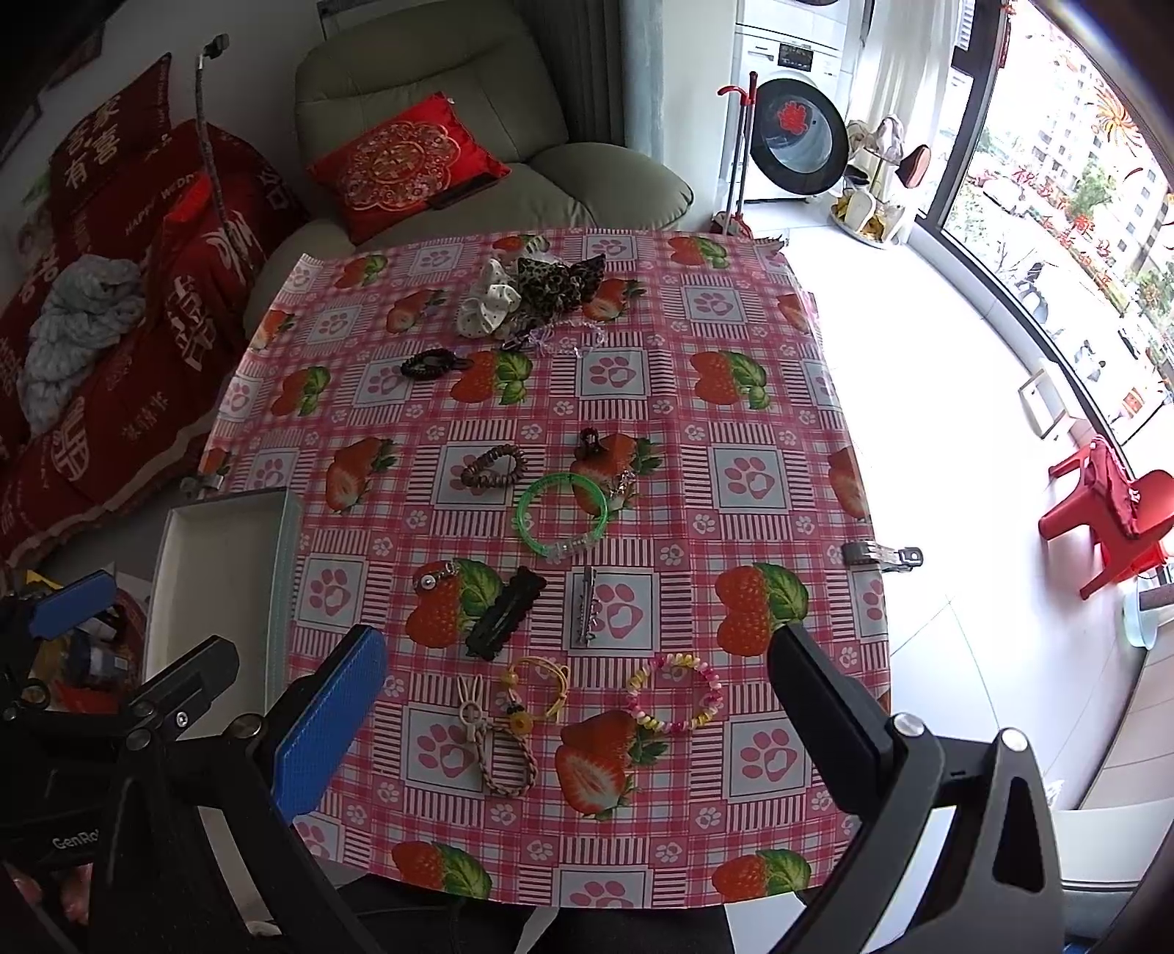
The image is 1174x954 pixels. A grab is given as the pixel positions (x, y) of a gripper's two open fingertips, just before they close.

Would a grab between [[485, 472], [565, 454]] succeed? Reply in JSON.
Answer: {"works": false, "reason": "finger_hits_object"}

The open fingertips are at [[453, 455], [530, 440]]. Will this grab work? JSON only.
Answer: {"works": false, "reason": "slips"}

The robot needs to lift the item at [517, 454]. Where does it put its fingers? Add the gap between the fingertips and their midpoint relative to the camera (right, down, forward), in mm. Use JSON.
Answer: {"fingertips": [[491, 440], [505, 506]], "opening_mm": 74, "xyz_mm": [-71, -27, 409]}

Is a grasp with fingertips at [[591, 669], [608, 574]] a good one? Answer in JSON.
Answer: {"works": false, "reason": "slips"}

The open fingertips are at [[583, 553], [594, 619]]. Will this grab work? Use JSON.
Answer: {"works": false, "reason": "finger_hits_object"}

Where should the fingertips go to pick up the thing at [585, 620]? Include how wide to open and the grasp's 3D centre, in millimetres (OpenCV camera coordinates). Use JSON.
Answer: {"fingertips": [[580, 656], [596, 561]], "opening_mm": 79, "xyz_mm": [11, 85, 351]}

